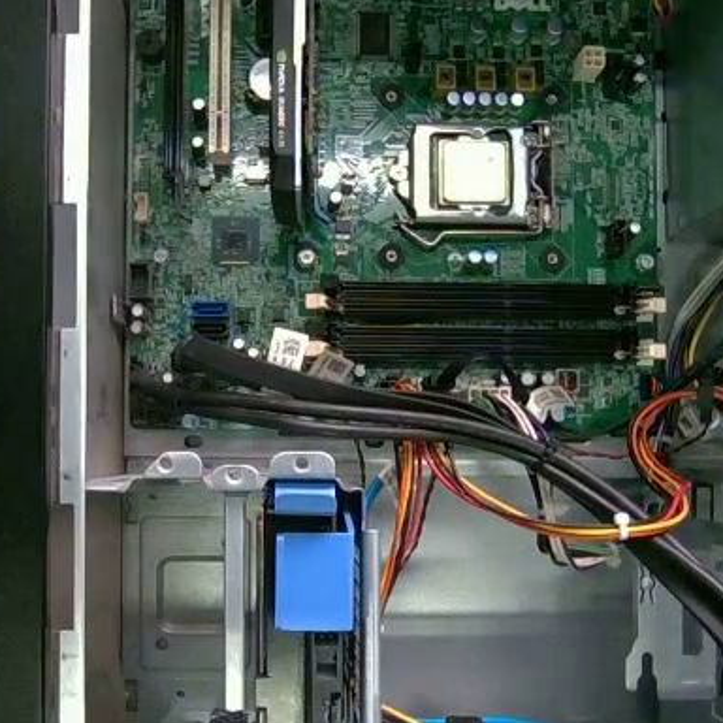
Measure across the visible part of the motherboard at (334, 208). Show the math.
Real size ≈ 24.2 cm
Endpoints: (130, 208), (656, 208)
Apparent size = 656 − 130 = 526 px
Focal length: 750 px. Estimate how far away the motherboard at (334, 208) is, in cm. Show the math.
Depth = focal length × real size / apparent size = 750 × 24.2 / 526 = 34.5 cm
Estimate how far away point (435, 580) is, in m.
0.353
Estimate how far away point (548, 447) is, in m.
0.277
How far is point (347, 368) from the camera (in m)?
0.281
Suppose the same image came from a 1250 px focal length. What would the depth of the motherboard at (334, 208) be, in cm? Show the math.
Depth = focal length × real size / apparent size = 1250 × 24.2 / 526 = 57.5 cm
